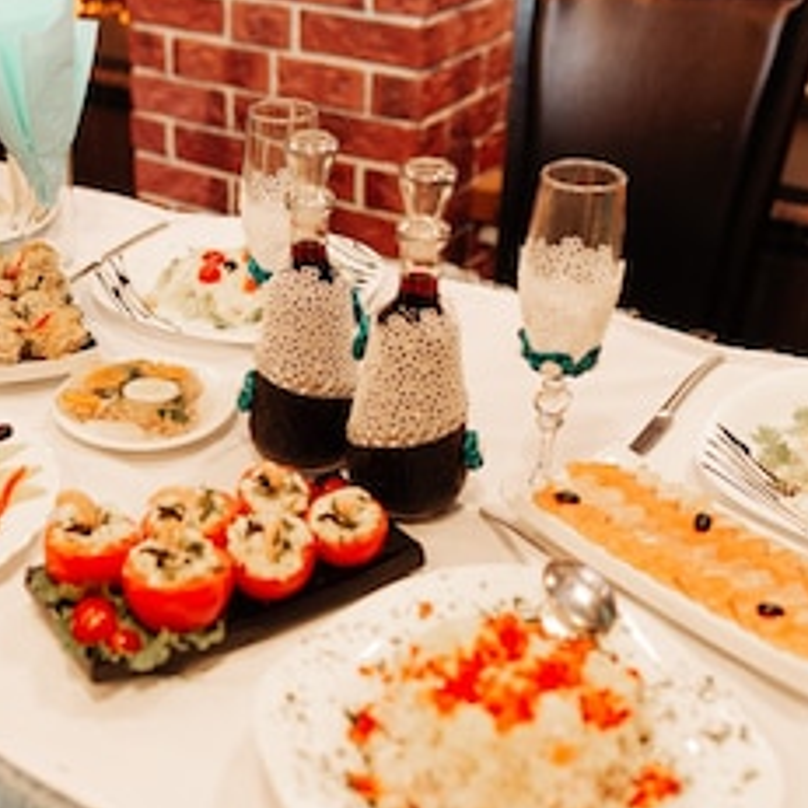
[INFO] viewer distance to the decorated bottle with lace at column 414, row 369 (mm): 1035
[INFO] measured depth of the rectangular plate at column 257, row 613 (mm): 969
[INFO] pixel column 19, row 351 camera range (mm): 1252
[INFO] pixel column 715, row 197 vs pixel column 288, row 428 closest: pixel column 288, row 428
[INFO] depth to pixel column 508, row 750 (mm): 835
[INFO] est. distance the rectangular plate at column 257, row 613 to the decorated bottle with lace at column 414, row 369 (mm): 195
